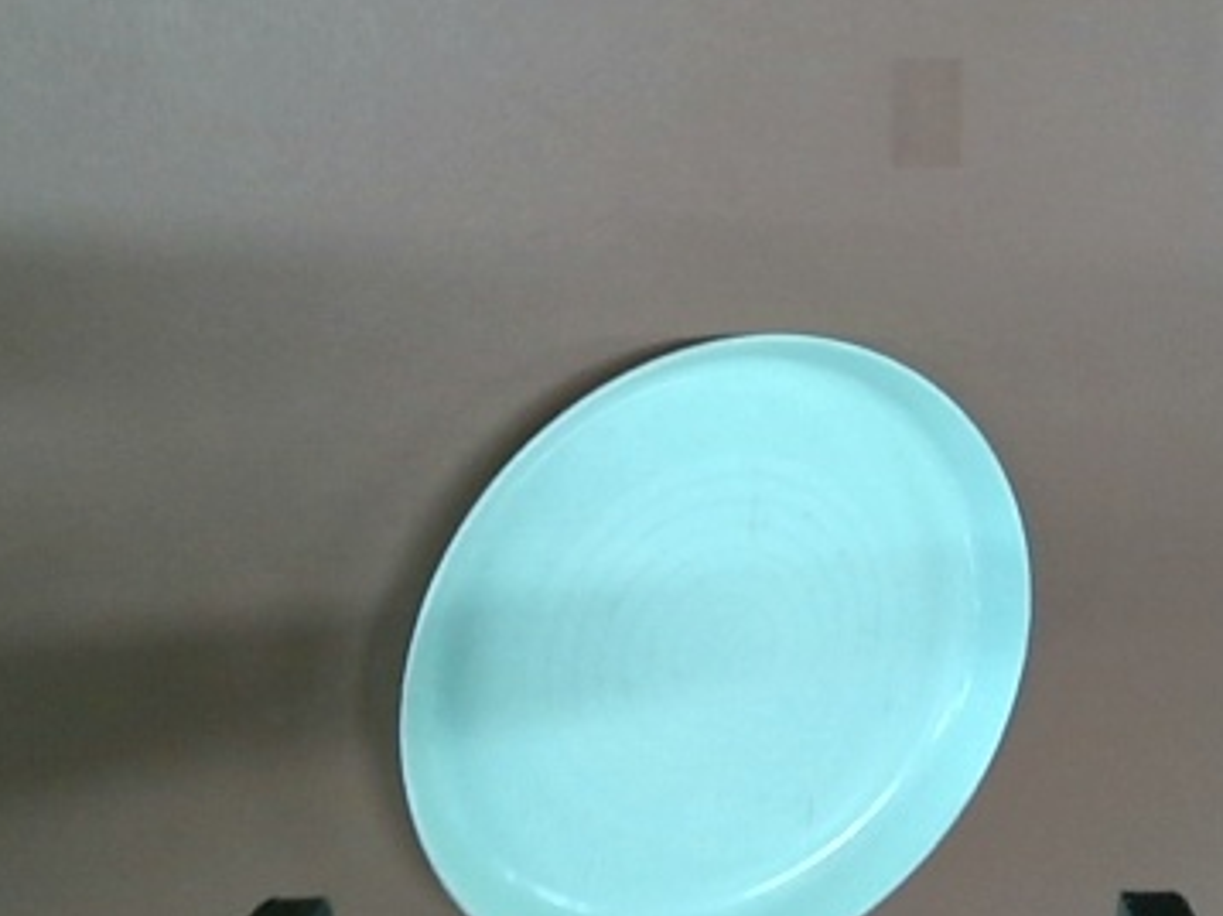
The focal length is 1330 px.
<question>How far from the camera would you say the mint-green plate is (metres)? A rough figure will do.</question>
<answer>0.36 m</answer>
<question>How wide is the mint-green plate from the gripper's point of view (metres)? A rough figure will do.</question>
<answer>0.19 m</answer>
